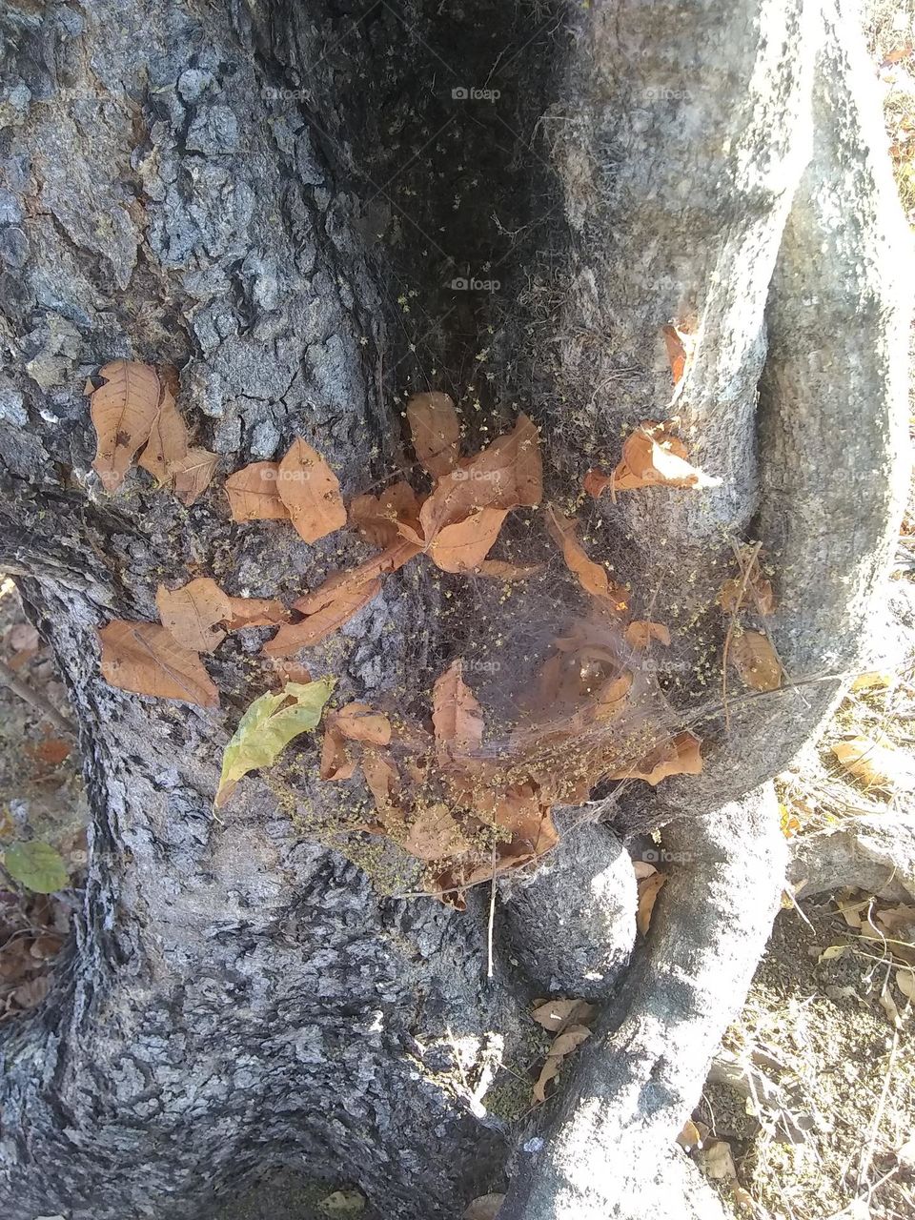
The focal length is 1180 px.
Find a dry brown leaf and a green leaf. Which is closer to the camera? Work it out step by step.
Dry brown leaf: pixel (122, 417), depth: about 55.0 cm
Green leaf: pixel (271, 730), depth: about 64.5 cm
Compare the depths: 55.0 < 64.5
Closer to the camera: dry brown leaf
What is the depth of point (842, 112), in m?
0.52
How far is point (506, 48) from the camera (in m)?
0.57
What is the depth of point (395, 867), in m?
0.74
